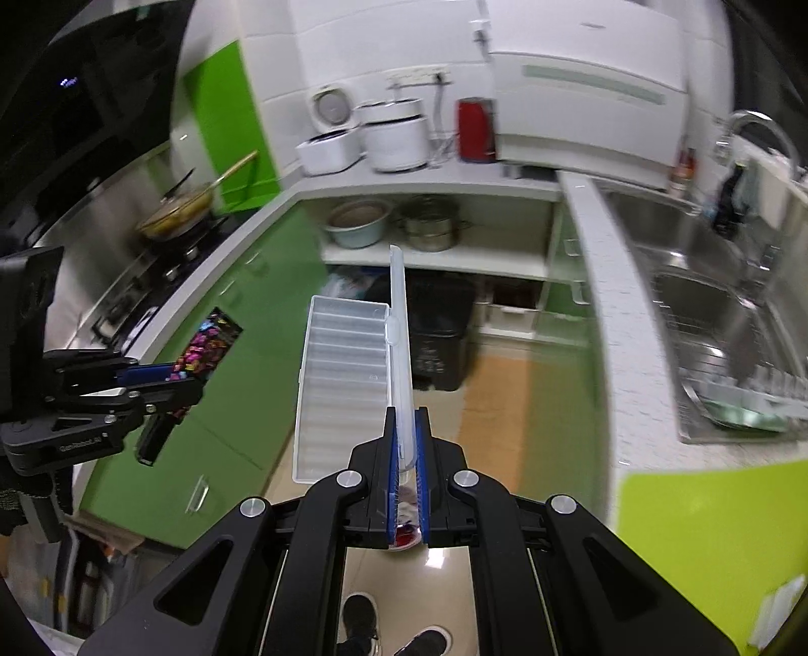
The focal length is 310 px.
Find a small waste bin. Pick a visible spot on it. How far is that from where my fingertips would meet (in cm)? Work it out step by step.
Where the fingertips would meet: at (411, 428), depth ≈ 12.9 cm
Small waste bin: at (439, 299), depth ≈ 110.3 cm
Ahead = object depth − fingertip depth = 110.3 − 12.9 = 97.4 cm
Right of the fingertips ≈ 10.8 cm
Down from the fingertips ≈ -19.0 cm
Straight-line distance = √(ahead² + right² + down²) = √(97.4² + 10.8² + (-19.0)²) = 99.8 cm
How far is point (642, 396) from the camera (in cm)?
27.5
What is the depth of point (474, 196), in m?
1.159
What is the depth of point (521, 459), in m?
1.026
